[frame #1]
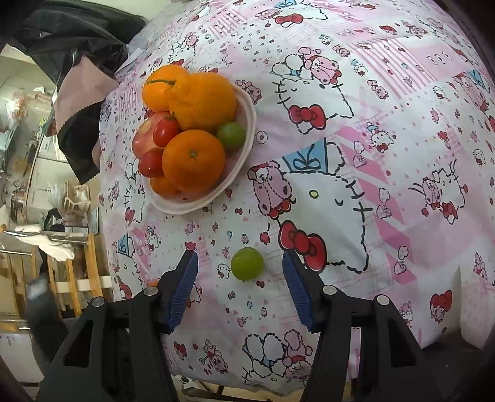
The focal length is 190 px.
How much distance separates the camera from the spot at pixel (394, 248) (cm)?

12.3 cm

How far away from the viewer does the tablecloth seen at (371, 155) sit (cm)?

14.6 cm

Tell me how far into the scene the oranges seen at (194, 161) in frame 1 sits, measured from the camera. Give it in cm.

17.2 cm

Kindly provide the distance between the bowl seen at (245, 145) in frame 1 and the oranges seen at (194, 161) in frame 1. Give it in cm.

6.2 cm

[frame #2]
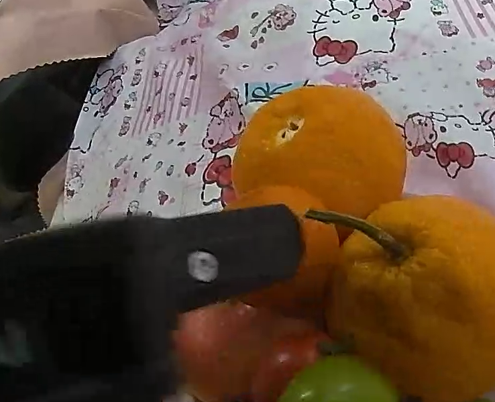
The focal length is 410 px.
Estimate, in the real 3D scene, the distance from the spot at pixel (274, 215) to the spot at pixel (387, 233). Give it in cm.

3.4 cm

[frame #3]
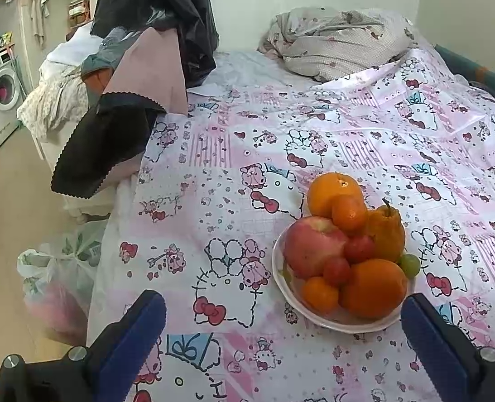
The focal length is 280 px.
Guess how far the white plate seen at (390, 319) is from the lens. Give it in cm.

27.6 cm

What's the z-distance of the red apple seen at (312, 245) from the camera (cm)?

31.0 cm

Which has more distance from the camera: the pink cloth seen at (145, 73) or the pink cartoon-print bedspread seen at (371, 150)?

the pink cartoon-print bedspread

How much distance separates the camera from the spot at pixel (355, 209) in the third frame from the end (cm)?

14.8 cm

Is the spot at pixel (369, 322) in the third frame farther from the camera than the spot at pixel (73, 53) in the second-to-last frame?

no

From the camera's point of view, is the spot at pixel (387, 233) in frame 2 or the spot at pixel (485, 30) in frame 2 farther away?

the spot at pixel (485, 30) in frame 2

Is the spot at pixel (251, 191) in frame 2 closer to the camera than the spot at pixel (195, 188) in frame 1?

yes

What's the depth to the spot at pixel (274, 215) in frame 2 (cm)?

9.9 cm

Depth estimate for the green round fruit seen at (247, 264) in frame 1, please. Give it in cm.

17.6 cm

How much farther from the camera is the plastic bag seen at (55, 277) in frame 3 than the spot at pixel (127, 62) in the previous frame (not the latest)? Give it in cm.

10.2 cm

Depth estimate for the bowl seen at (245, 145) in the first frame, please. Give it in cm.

20.2 cm

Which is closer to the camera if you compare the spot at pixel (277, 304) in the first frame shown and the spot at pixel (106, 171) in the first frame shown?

the spot at pixel (277, 304) in the first frame shown

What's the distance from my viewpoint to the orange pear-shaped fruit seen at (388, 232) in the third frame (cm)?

30.5 cm

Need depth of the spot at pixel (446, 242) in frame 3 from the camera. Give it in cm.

37.7 cm

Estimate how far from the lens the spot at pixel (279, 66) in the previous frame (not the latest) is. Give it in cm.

35.7 cm

